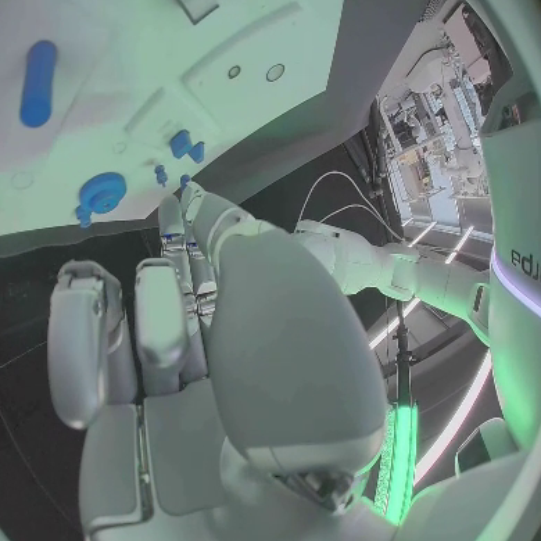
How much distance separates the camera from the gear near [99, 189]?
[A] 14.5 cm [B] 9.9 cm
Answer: A
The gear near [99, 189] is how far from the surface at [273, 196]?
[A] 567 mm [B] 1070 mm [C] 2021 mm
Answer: A
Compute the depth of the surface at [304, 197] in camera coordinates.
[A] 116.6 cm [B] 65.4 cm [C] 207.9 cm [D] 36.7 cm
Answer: B
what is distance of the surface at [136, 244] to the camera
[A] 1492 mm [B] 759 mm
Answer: B
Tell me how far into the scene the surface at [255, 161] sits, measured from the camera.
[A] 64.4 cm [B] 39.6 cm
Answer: B
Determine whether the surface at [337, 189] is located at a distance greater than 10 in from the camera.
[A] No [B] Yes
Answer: B
